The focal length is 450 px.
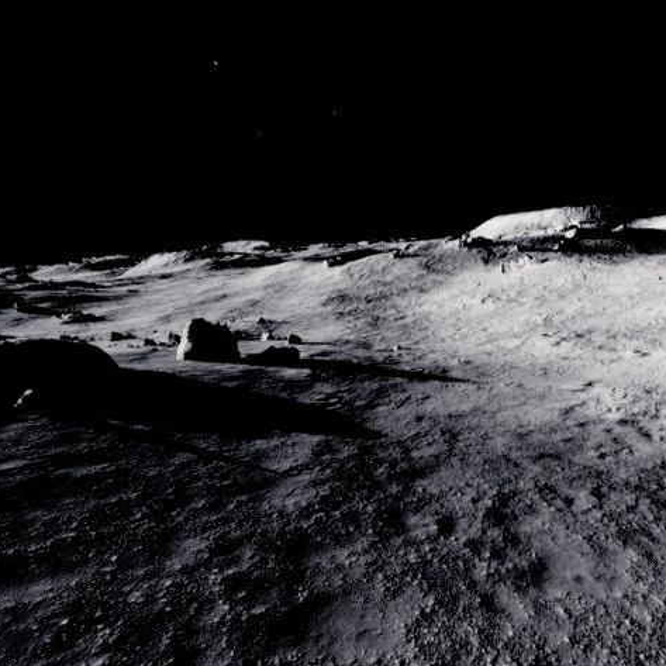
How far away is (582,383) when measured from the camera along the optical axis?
2097 cm

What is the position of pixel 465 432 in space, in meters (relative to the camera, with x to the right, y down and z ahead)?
(4.31, 3.26, 14.31)

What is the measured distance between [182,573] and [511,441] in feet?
34.1

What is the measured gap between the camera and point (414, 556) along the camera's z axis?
7.48 meters

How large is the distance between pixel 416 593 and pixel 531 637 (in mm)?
1609

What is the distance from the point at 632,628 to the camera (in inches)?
235

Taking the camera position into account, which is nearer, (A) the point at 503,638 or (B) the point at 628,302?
(A) the point at 503,638

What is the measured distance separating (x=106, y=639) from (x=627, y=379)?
74.9 ft

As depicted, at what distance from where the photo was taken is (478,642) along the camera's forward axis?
562cm

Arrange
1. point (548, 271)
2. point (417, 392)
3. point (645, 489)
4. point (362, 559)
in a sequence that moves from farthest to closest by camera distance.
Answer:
point (548, 271) > point (417, 392) > point (645, 489) > point (362, 559)

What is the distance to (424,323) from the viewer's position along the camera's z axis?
2286 inches

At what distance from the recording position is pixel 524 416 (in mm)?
16344

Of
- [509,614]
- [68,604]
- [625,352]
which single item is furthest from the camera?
[625,352]

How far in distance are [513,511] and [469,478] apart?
1.72 metres

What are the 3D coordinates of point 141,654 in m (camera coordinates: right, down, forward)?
(-2.15, 3.64, 5.13)

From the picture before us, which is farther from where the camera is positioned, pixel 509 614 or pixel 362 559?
pixel 362 559

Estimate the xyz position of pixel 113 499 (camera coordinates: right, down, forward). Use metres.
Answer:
(-4.12, 3.15, 8.64)

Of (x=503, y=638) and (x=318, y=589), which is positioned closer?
(x=503, y=638)

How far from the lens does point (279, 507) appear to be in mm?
8910

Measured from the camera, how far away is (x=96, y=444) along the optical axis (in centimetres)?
1126

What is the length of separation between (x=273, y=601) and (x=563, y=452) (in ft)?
32.6

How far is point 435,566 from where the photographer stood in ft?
23.7

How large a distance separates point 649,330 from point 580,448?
26.1m
